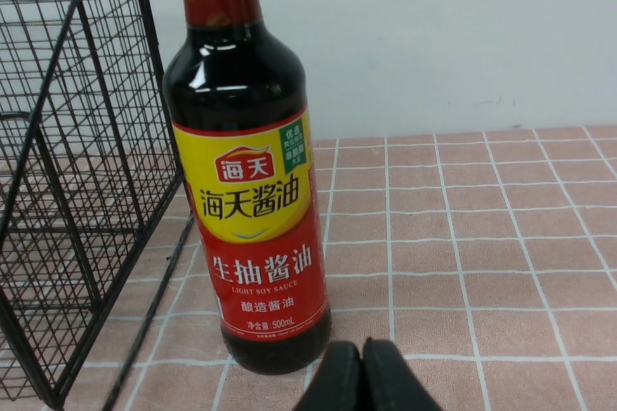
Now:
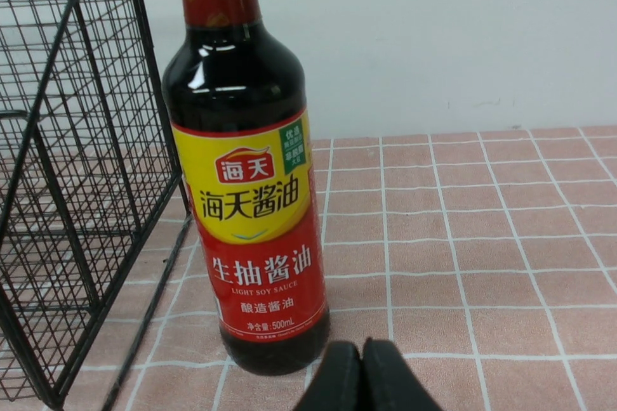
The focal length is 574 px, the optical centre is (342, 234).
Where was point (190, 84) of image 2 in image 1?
[191, 84]
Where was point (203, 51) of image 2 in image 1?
[204, 51]
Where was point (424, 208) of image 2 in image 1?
[428, 208]
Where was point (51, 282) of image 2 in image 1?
[53, 281]
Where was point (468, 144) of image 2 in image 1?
[474, 145]
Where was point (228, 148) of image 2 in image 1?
[228, 147]
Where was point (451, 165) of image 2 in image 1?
[456, 165]
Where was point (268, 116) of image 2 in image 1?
[269, 115]
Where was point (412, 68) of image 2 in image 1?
[417, 68]
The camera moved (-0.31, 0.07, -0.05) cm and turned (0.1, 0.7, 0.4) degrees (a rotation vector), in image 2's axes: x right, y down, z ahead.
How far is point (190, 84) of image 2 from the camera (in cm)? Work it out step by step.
In image 1: (191, 84)
Lens distortion: small
Without the rotation = (191, 84) rotated by (-0.1, -0.7, -0.4) degrees = (183, 86)
Shift in x = 183 - 190 = -7 px, too small to triangulate
Estimated depth ≈ 22.4 cm
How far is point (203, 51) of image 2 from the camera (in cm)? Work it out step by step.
In image 1: (204, 51)
Lens distortion: small
Without the rotation = (204, 51) rotated by (-0.1, -0.7, -0.4) degrees = (195, 53)
Shift in x = 195 - 203 = -8 px, too small to triangulate
Estimated depth ≈ 22.3 cm
